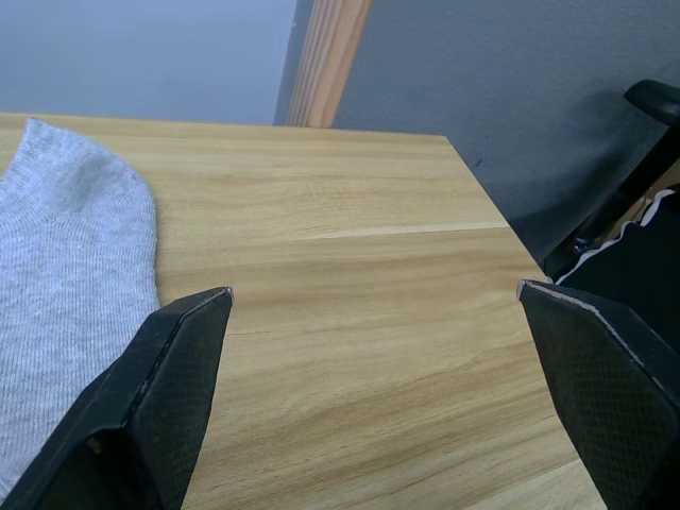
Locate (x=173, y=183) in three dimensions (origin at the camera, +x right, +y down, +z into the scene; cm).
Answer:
(-9.0, -3.8, 22.5)

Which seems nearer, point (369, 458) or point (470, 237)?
point (369, 458)

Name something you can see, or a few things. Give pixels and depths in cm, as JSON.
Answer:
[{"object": "outer grey sock", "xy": [64, 276], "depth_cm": 16.3}]

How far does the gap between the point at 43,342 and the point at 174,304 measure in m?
0.088

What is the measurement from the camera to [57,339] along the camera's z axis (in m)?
0.144

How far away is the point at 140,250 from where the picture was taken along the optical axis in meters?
0.186

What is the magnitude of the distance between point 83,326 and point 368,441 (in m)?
0.116

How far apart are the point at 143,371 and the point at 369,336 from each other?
13.9 centimetres

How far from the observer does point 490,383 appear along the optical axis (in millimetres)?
194

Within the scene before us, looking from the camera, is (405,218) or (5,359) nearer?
(5,359)

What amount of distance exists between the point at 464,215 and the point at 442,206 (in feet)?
0.054

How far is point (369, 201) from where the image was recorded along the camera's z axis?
0.264m

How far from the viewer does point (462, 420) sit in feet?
0.588

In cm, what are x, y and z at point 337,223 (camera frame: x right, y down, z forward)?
(-0.2, -1.7, 24.1)

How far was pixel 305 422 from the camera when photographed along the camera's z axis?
16.2 cm

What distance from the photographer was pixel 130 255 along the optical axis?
0.182 meters

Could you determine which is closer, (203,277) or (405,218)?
(203,277)

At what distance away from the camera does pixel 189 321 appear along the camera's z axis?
0.077 meters
